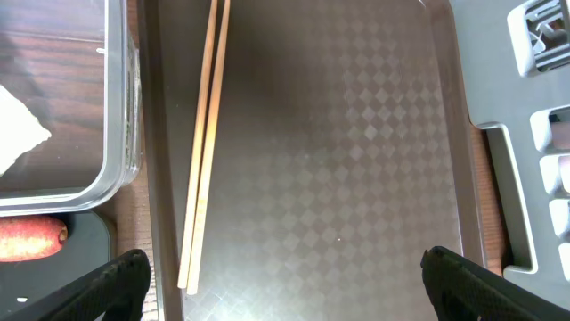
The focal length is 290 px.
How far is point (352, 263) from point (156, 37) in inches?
9.89

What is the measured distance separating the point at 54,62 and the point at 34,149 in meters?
0.07

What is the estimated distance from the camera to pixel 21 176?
0.20m

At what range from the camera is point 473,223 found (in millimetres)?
293

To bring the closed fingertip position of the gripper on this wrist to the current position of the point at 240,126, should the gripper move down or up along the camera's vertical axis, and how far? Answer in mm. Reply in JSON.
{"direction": "up", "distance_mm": 63}

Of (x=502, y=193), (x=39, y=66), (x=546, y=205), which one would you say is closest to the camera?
(x=39, y=66)

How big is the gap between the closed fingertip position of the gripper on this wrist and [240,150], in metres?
0.16

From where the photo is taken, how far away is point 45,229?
0.18m

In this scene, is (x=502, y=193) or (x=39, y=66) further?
(x=502, y=193)

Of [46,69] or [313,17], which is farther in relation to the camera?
[313,17]

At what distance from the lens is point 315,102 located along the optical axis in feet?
0.86

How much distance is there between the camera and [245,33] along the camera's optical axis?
0.818ft

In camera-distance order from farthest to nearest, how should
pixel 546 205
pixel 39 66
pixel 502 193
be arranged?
pixel 502 193
pixel 546 205
pixel 39 66

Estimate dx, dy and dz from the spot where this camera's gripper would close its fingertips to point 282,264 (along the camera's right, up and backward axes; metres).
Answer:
(-0.003, -0.053, -0.147)

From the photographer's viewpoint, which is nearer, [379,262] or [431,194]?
[379,262]

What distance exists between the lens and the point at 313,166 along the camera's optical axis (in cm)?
25.7

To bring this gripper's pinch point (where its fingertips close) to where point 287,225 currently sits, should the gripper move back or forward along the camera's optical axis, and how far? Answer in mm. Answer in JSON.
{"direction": "forward", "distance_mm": 151}

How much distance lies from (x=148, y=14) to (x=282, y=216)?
0.19 m

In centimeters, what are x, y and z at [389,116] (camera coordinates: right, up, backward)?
(10.0, 4.3, -28.3)

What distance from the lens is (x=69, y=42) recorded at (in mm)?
213

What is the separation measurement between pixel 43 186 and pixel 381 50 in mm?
307

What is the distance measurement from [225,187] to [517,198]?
0.932ft

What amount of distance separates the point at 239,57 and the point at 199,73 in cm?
3.6

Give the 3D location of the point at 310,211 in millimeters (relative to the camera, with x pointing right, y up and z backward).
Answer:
(20, -44, -253)

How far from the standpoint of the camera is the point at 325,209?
257mm

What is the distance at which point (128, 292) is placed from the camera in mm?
84

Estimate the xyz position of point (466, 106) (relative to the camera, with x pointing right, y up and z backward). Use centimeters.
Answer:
(19.1, 5.8, -30.6)
